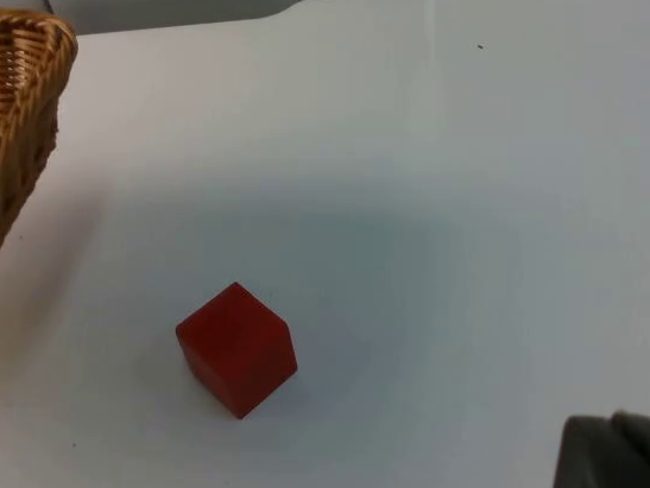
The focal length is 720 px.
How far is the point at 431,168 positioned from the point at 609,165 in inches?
5.23

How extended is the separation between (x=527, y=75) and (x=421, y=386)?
1.075 feet

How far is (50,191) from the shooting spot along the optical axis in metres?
0.591

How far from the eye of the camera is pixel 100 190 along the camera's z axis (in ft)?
1.924

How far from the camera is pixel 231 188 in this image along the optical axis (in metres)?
0.575

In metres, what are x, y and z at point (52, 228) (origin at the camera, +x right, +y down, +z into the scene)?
(-0.208, -0.012, 0.562)

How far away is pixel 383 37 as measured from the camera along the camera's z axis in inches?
27.48

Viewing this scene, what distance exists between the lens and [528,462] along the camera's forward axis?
0.401m

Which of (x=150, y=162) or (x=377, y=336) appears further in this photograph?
(x=150, y=162)

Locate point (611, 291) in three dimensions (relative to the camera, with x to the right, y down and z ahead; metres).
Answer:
(0.188, 0.031, 0.475)

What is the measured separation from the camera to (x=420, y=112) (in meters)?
0.618

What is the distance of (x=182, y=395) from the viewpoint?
1.481 feet

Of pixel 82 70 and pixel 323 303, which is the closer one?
pixel 323 303

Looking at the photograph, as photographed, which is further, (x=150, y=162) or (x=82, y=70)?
(x=82, y=70)

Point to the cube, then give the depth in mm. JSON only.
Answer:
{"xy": [238, 349], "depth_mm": 409}

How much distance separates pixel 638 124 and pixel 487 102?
120mm

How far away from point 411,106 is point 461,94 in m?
0.045

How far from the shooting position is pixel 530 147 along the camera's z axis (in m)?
0.575
